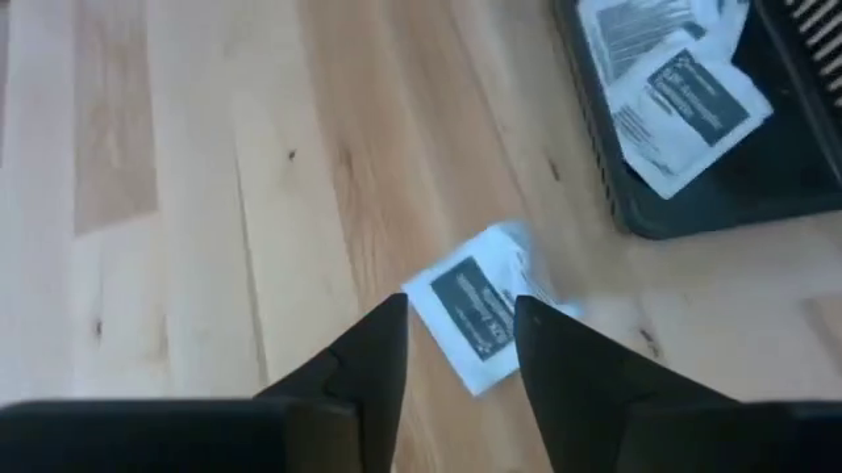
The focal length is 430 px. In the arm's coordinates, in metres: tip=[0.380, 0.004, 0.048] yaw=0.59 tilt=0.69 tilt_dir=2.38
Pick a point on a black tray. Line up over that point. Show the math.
Black tray: at (772, 181)
Spot straight below the gripper: (476, 332)
Error right in the picture ≈ 0.110 m
Error up in the picture ≈ 0.053 m
Picture right, in the arm's axes = (cos(yaw), sin(yaw)) = (cos(0.59), sin(0.59)) = (0.831, 0.556)
Picture up, in the arm's axes = (-sin(yaw), cos(yaw)) = (-0.556, 0.831)
Move = error right · picture right + error up · picture up = 0.110 · (0.831, 0.556) + 0.053 · (-0.556, 0.831) = (0.062, 0.105) m
New position = tip + move = (0.380, 0.004) + (0.062, 0.105) = (0.442, 0.109) m
Length of the move = √(0.062² + 0.105²) = 0.122 m
Already lined up (within 0.02 m)? 0.122 ≥ 0.02, so no
